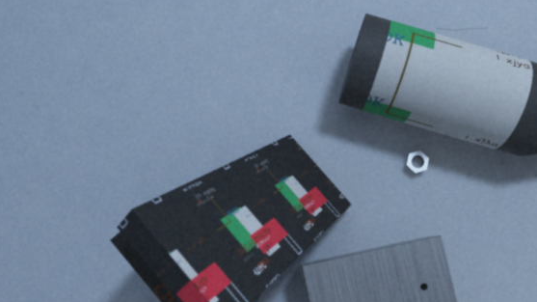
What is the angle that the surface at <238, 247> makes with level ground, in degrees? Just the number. 55
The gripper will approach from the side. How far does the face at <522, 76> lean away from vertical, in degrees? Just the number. 74
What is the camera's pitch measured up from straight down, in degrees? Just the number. 10
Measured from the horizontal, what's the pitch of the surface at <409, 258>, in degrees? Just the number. 0
